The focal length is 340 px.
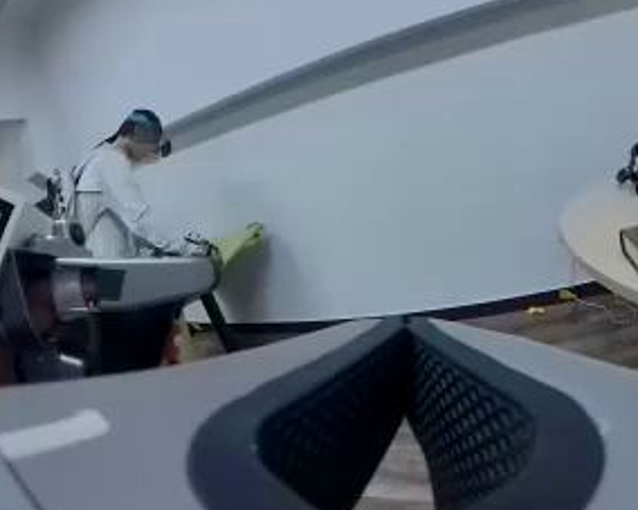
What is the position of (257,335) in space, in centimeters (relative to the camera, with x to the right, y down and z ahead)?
(-42.4, 55.3, 244.2)

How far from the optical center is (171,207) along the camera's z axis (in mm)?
2463

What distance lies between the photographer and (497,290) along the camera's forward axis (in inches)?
61.48

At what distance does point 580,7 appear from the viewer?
0.868 m

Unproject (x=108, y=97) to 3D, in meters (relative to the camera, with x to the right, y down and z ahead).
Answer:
(-1.635, -1.051, 2.283)

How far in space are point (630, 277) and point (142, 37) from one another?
105.49 inches

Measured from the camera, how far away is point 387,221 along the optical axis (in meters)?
1.685

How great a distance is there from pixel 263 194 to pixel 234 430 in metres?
1.994

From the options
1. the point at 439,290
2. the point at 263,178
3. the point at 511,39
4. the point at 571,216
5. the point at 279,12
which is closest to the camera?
the point at 571,216

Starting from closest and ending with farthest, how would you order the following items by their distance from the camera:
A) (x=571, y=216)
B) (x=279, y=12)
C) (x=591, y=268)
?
(x=591, y=268) → (x=571, y=216) → (x=279, y=12)

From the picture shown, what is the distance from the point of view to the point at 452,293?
1675mm

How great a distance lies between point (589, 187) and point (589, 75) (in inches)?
27.74

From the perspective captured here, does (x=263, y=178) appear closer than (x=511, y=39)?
No

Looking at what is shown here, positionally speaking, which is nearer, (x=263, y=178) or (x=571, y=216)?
(x=571, y=216)

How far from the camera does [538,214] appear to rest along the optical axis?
1322 mm

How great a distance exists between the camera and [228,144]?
199.7 centimetres

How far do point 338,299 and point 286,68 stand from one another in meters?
1.295

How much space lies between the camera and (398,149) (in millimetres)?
1509

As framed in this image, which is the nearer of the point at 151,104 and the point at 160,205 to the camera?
the point at 151,104

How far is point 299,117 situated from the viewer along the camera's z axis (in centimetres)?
169.6

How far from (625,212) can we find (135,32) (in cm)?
275.9

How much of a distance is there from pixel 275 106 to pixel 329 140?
14.74 inches

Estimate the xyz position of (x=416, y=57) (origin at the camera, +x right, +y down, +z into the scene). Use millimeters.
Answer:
(414, -880, 1296)
